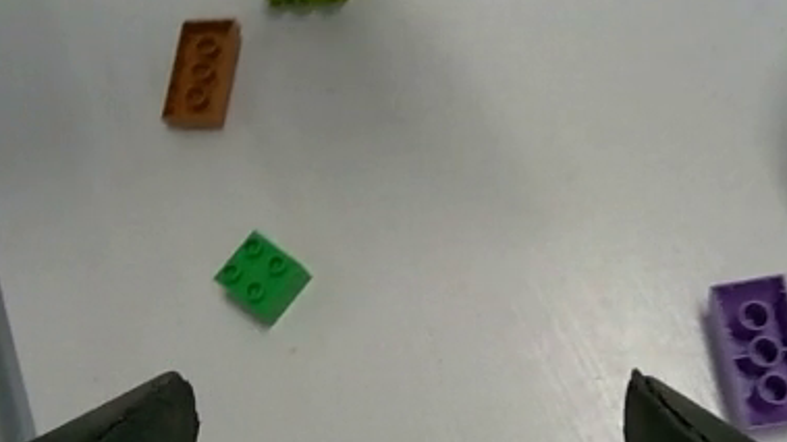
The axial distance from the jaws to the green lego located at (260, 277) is seven inches.
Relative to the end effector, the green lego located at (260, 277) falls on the left.
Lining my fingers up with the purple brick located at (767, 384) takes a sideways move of six inches to the right.
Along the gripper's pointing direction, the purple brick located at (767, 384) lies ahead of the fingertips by four inches.
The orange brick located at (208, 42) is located fourteen inches from the end effector's fingertips.
